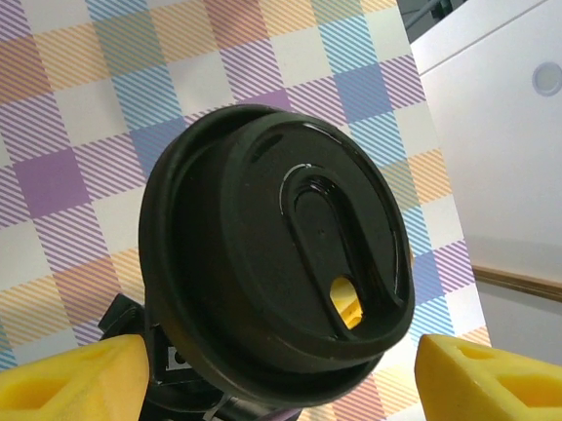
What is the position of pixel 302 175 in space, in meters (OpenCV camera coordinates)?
(0.006, -0.009, 0.100)

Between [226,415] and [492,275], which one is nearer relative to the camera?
[226,415]

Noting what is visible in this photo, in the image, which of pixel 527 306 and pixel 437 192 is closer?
pixel 437 192

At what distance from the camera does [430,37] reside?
2246 mm

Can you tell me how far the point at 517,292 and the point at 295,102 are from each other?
7.040 feet

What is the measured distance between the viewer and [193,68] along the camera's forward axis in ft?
2.027

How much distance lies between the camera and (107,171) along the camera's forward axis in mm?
594

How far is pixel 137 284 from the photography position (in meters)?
0.606

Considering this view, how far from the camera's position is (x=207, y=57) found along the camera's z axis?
622 millimetres

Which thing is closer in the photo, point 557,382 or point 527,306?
point 557,382

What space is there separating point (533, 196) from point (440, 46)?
980mm

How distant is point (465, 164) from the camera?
2290 millimetres

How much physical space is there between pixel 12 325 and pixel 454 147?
2372 millimetres

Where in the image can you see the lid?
[274, 257]

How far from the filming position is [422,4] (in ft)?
7.980

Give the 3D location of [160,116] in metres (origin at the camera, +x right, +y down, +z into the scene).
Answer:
(-0.193, -0.151, 0.609)

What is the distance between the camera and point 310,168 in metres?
0.102

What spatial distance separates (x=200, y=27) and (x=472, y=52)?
6.060 feet
